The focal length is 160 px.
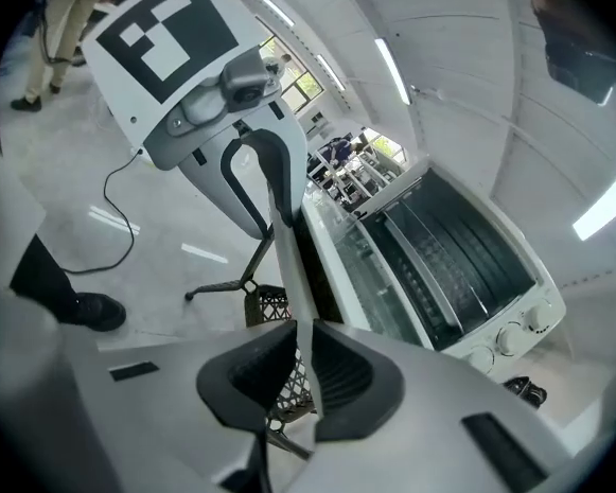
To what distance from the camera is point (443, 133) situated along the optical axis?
2060mm

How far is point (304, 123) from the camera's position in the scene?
4981 millimetres

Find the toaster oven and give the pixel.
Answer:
(447, 260)

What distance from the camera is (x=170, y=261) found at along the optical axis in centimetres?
64.8

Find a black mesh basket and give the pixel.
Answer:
[270, 303]

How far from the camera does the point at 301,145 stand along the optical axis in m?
0.131

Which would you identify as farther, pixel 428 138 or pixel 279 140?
pixel 428 138

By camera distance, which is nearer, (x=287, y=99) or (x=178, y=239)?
(x=178, y=239)

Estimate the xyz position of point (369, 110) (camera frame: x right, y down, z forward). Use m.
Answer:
(1.758, -3.898, 3.655)

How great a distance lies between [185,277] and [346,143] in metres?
3.862

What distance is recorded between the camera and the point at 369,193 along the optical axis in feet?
9.587

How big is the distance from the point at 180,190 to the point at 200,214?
0.765 feet

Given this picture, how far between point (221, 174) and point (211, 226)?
1048 mm

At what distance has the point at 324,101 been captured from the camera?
459.1 centimetres

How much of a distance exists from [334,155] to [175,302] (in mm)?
3776

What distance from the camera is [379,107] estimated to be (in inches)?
129.83

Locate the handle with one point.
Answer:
(286, 260)

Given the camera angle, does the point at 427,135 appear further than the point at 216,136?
Yes

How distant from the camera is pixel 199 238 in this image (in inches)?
34.15

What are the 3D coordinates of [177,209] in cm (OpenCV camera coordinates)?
(-79.5, -22.5, 81.8)
